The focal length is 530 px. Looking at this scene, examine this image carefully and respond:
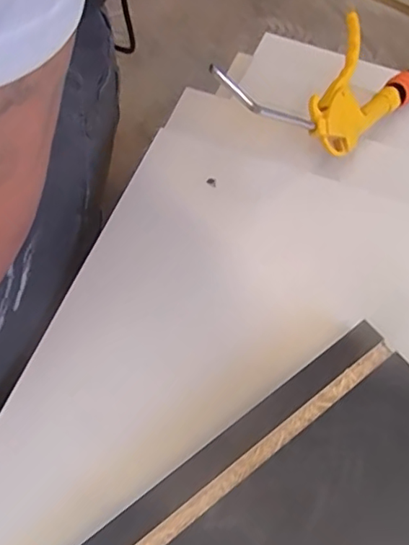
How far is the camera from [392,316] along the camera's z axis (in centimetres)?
35.7

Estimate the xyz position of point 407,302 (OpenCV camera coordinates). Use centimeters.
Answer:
(14.1, 2.2, 36.6)

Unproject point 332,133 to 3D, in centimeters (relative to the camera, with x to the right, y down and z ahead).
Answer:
(10.3, -11.1, 43.7)

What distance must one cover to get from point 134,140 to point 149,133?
0.028 m

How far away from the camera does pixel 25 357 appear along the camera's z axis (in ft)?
1.188

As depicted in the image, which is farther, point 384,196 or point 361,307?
point 384,196

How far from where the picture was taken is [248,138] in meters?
0.483

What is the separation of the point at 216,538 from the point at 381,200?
0.914ft

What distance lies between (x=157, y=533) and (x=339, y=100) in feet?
1.149

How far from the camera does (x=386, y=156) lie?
0.466m

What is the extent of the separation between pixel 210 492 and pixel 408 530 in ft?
0.380

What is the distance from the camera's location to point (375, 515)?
0.982 feet

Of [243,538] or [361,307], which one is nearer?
[243,538]

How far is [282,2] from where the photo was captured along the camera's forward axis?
0.947 meters

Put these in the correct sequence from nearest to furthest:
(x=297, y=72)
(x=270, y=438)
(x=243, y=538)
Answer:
(x=243, y=538)
(x=270, y=438)
(x=297, y=72)

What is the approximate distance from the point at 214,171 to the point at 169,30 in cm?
55.9

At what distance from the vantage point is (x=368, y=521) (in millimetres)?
297

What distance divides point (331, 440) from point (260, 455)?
4.5cm

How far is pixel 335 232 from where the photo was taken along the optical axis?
0.403m

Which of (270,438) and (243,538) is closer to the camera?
(243,538)

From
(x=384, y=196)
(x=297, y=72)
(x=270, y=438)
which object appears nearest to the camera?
(x=270, y=438)

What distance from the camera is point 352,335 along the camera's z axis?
0.356m

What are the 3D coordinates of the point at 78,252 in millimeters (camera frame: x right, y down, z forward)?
(-95, -14, 407)
